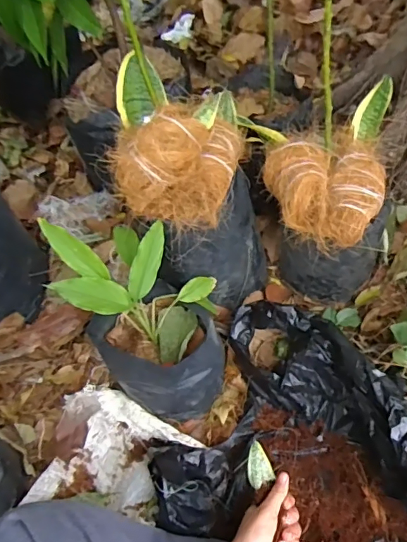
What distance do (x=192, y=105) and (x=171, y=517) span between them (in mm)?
522

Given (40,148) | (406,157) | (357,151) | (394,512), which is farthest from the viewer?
(40,148)

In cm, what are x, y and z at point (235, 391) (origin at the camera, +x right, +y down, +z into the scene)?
(5.2, 18.9, 71.8)

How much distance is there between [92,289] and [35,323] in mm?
310

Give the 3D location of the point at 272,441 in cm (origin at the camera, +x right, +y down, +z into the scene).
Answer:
(10.2, 24.9, 65.4)

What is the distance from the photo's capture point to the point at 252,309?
2.391 feet

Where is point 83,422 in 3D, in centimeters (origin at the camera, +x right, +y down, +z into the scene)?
(-17.4, 22.8, 71.1)

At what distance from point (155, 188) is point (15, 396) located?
1.373ft

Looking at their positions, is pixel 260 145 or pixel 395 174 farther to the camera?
pixel 395 174

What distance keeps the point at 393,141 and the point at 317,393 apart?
1.565ft

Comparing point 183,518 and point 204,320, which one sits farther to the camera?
point 204,320

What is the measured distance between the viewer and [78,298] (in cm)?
59.9

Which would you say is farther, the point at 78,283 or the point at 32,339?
the point at 32,339

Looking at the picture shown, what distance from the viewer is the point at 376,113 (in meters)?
0.71

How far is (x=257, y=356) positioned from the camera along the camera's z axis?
2.432 ft

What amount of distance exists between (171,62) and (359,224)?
62.5 cm

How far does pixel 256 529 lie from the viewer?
0.50 m

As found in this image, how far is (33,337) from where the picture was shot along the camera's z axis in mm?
861

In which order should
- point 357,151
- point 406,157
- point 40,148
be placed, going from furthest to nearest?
point 40,148 > point 406,157 > point 357,151

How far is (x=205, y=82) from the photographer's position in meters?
1.19

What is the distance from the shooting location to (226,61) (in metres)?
1.17

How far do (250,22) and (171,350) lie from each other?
893 millimetres

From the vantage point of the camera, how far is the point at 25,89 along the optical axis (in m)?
1.34
